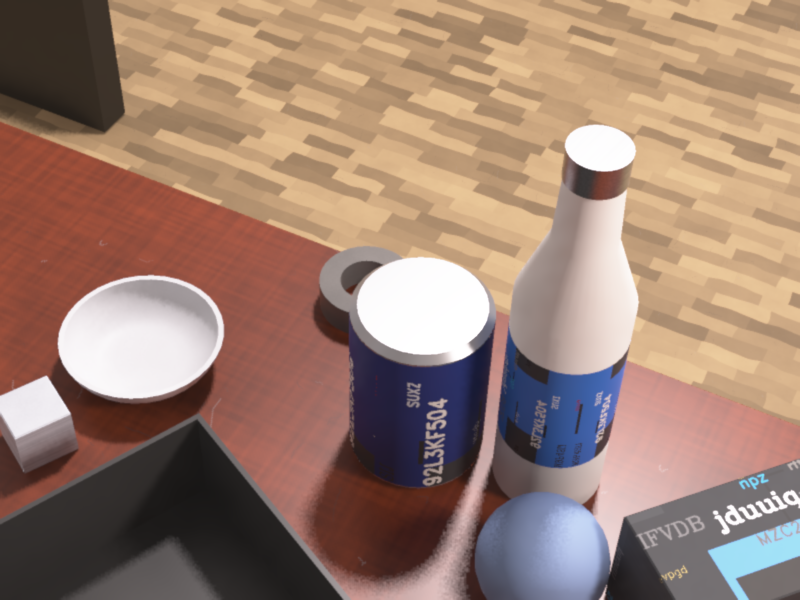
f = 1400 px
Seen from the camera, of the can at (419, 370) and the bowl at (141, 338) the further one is the bowl.
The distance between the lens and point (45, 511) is 0.678 meters.
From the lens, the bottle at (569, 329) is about 0.646 meters away.
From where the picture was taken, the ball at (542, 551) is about 0.658 meters away.
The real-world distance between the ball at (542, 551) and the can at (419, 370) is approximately 0.105 meters.
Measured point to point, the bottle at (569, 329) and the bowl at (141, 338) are 0.290 meters apart.
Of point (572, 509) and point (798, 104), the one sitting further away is point (798, 104).
